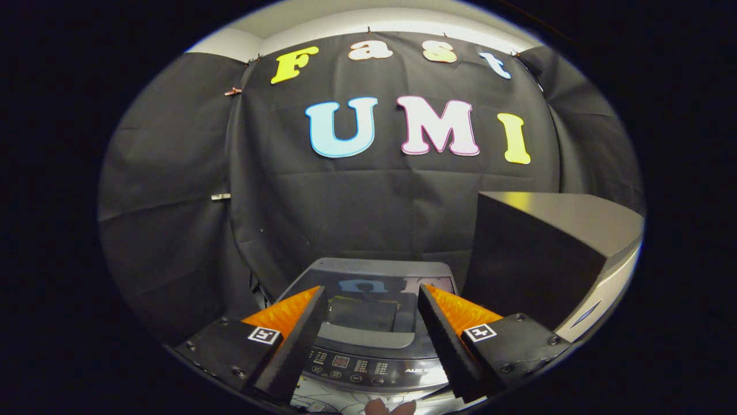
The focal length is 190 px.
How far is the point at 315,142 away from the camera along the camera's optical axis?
720 millimetres

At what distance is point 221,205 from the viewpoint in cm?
71.5

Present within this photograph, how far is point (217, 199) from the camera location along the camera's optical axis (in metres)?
0.688

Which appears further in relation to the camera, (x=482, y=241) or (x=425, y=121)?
(x=425, y=121)

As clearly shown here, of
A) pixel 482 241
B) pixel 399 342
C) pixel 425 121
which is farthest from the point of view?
pixel 425 121

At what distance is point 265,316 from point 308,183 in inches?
29.12

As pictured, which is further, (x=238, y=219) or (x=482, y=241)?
(x=238, y=219)

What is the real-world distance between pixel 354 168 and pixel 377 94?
40.1 cm

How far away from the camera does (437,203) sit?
0.742 metres

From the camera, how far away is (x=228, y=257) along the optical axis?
74.2cm

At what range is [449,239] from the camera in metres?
0.769

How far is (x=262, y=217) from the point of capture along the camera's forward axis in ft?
2.698

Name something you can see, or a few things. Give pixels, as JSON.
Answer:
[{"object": "control panel", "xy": [360, 365]}, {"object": "tall dark grey box-shaped appliance", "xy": [547, 253]}, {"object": "black cloth wall", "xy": [173, 231]}, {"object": "grey top-loading washing machine", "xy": [373, 266]}]

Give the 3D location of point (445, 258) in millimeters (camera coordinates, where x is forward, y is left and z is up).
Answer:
(790, -330, -224)

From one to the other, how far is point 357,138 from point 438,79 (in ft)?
1.727

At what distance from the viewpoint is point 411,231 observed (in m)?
0.776

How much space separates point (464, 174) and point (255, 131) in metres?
0.995

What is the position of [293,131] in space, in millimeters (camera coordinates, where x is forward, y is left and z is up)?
(713, 354, 432)
